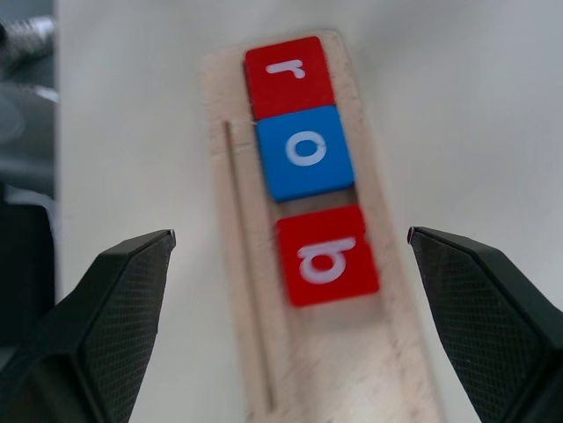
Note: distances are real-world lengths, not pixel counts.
- measured distance the spot at pixel <114, 288> to the spot at pixel <413, 350>: 9.4 cm
- camera depth of the spot at pixel <413, 350>: 11.2 cm
- distance from camera to the spot at pixel <114, 288>: 6.5 cm
- 3D distance between the spot at pixel <325, 197> and the spot at pixel <337, 318>: 4.2 cm
- Euclidean the spot at pixel <425, 393>–the spot at pixel <386, 377>: 1.3 cm
